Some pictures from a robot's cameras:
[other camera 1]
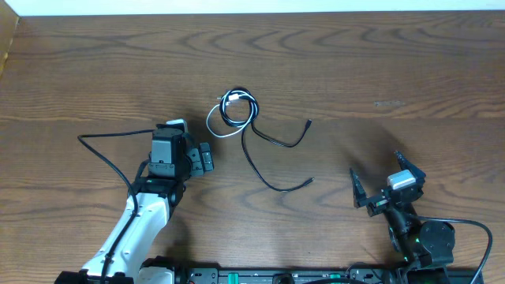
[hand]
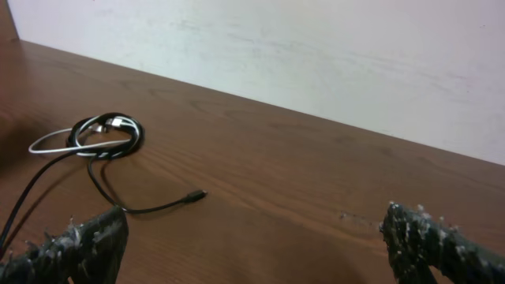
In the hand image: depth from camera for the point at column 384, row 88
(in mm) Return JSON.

{"value_mm": 539}

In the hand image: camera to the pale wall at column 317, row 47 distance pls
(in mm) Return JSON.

{"value_mm": 548}

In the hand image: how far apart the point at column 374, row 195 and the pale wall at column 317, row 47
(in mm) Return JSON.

{"value_mm": 328}

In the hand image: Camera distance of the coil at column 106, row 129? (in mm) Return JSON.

{"value_mm": 438}

